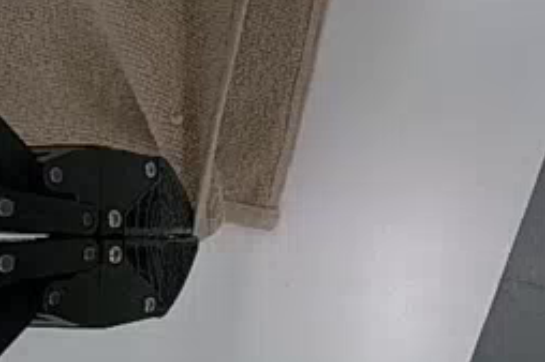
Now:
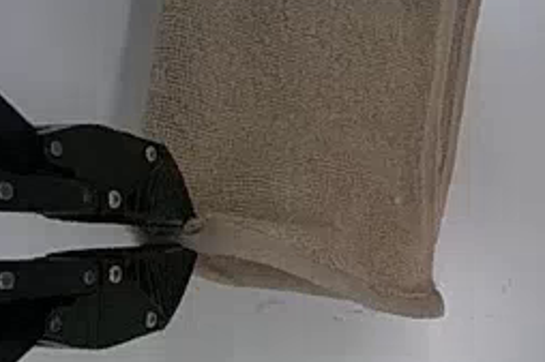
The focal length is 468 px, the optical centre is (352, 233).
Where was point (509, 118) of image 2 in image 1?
[314, 102]
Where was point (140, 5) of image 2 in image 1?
out of view
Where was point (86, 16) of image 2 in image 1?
out of view
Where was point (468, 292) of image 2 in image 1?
[238, 283]
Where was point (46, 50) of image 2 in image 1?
out of view
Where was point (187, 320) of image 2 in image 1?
out of view
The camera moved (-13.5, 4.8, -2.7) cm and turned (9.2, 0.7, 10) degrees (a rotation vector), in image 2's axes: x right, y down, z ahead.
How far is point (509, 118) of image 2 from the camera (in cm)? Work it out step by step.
Same point in image 1: (314, 102)
Lens distortion: small
Without the rotation = (314, 102) rotated by (-9.2, -0.7, -10) degrees = (294, 188)
Disparity in x = 294 - 509 = -215 px
Pixels from centre = 294 - 352 = -58 px
Depth = (focal length * move right - pixels from centre * move ahead) / disparity = (468 * (-13.5) - (-58) * (-2.7)) / (-215) = (-6318 - 156.6) / (-215) = -6474.6 / (-215) = 30.1 cm
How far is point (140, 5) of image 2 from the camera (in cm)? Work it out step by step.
Same point in image 1: out of view, so can't triangulate
Depth ~ 21.2 cm
